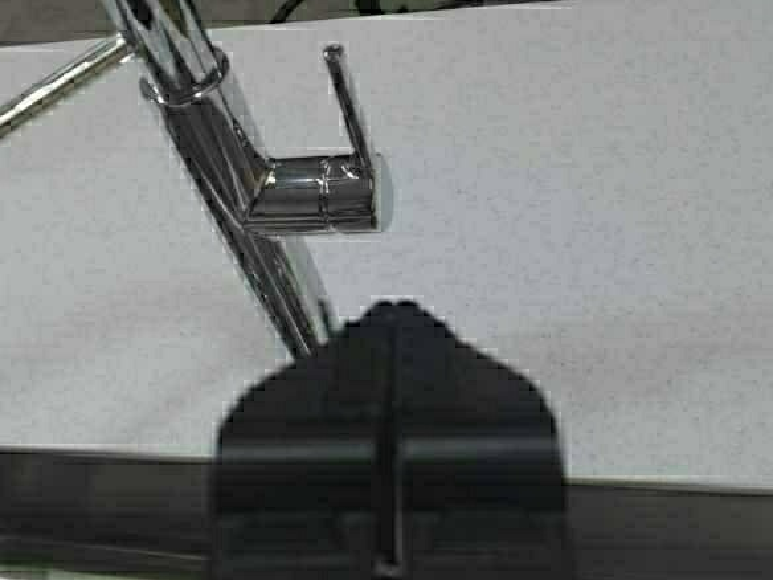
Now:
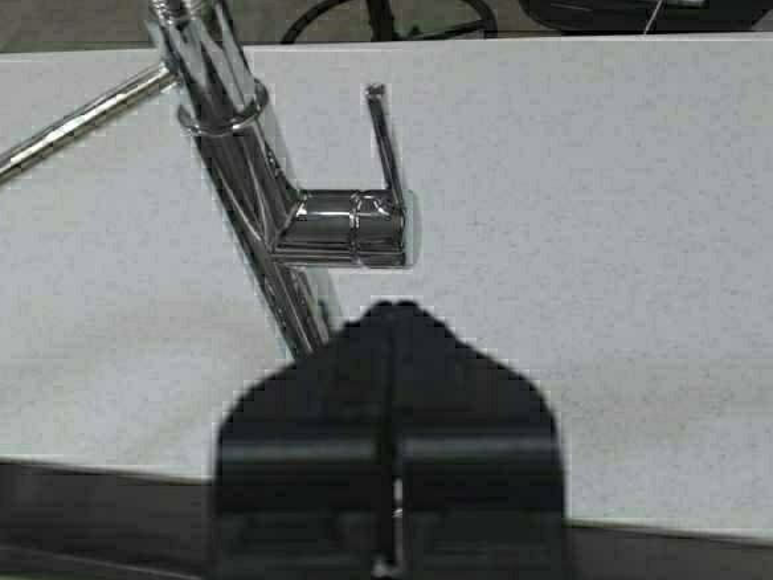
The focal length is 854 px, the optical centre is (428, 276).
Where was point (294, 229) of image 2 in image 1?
[264, 198]
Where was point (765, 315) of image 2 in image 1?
[749, 268]
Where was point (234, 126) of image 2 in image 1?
[196, 94]
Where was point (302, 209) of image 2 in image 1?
[271, 178]
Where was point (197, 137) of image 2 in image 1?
[160, 107]
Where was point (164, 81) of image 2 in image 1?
[122, 51]
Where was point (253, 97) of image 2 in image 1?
[214, 65]
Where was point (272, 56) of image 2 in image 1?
[252, 34]
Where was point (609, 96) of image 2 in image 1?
[588, 58]
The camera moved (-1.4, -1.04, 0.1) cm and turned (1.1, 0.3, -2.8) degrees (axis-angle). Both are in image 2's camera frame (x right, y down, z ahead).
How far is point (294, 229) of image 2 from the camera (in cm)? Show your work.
In image 1: (264, 198)
Lens distortion: small
Corrected for the turn = (264, 198) rotated by (-1.1, -0.3, 2.8) degrees = (263, 206)
Disparity in x = 263 − 294 = -31 px
Pixels from centre = 263 − 428 = -165 px
Depth = (focal length × move right − pixels from centre × move ahead) / disparity = (854 × (-1.4) − (-165) × 0.1) / (-31) = (-1195.6 − (-16.5)) / (-31) = -1179.1 / (-31) = 38.0 cm
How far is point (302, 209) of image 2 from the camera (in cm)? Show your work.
In image 1: (271, 178)
Lens distortion: small
Corrected for the turn = (271, 178) rotated by (-1.1, -0.3, 2.8) degrees = (271, 187)
Disparity in x = 271 − 302 = -31 px
Pixels from centre = 271 − 428 = -157 px
Depth = (focal length × move right − pixels from centre × move ahead) / disparity = (854 × (-1.4) − (-157) × 0.1) / (-31) = (-1195.6 − (-15.7)) / (-31) = -1179.9 / (-31) = 38.1 cm
